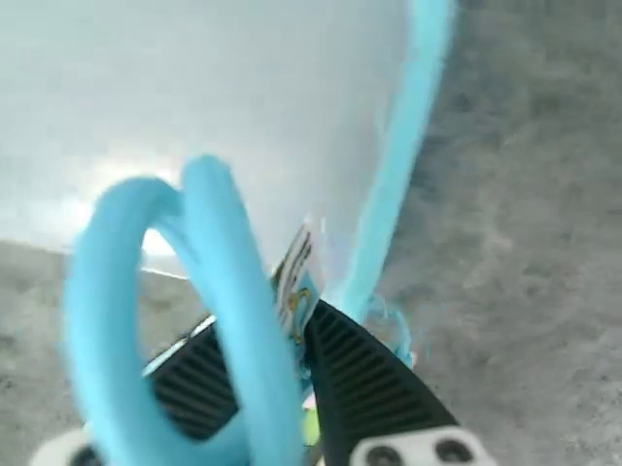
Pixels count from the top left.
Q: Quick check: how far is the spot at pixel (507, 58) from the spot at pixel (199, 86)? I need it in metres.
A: About 0.108 metres.
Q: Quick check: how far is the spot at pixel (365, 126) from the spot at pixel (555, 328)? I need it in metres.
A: About 0.123 metres.
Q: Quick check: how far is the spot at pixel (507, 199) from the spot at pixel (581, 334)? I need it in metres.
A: About 0.076 metres.
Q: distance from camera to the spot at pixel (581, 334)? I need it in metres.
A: About 0.195 metres.
